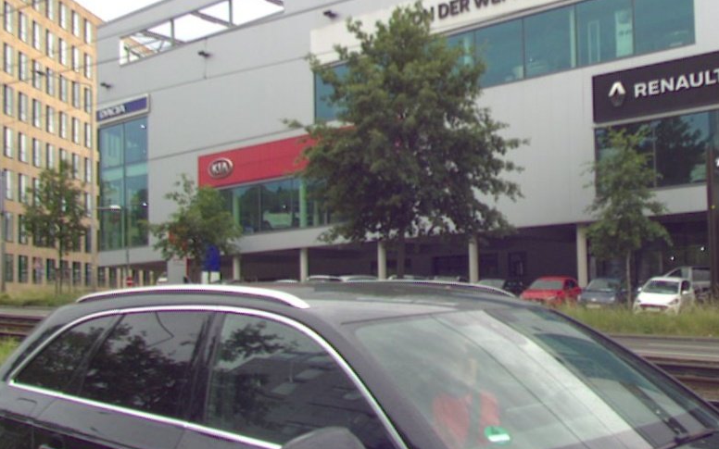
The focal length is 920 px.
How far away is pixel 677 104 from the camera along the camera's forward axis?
36.6 m

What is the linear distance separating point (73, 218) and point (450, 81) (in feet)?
79.4

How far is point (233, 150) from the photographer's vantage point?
187 feet

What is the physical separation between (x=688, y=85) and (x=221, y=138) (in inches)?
1188

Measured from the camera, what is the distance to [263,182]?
5451 centimetres

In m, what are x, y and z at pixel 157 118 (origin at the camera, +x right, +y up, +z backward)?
(-13.02, 6.74, -62.59)

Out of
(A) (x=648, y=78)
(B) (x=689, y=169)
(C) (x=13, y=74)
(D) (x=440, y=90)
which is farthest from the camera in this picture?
(C) (x=13, y=74)

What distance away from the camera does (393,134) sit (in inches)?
1259

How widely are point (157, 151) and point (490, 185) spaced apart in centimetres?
3303

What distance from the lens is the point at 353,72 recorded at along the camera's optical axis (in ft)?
107

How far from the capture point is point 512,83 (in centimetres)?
4270

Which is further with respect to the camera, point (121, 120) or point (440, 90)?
point (121, 120)

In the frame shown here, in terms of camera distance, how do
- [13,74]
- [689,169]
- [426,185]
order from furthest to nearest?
[13,74]
[689,169]
[426,185]

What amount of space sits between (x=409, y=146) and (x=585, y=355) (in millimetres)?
34283

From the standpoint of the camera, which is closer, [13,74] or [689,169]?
[689,169]

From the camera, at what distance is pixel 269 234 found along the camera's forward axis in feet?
178

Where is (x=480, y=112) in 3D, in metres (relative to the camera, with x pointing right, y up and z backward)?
(4.71, 4.18, -35.29)

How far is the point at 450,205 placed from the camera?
1322 inches

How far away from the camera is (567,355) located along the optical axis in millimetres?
3660

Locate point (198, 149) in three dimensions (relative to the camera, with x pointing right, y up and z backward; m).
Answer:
(-9.87, 4.56, -59.42)

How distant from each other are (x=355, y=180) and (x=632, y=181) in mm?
9822

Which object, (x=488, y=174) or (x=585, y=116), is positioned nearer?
(x=488, y=174)

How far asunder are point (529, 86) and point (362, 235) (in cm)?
1193
